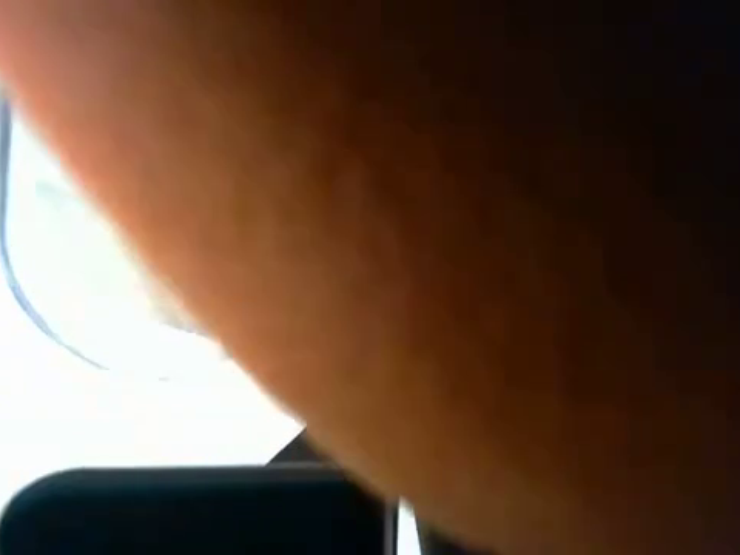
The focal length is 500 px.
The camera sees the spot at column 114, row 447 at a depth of 257 millimetres.
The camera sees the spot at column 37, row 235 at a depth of 192 millimetres.
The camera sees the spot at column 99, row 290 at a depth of 209 millimetres.
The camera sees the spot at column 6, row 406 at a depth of 232 millimetres.
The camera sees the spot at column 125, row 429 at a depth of 252 millimetres.
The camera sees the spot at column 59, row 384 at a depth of 231 millimetres.
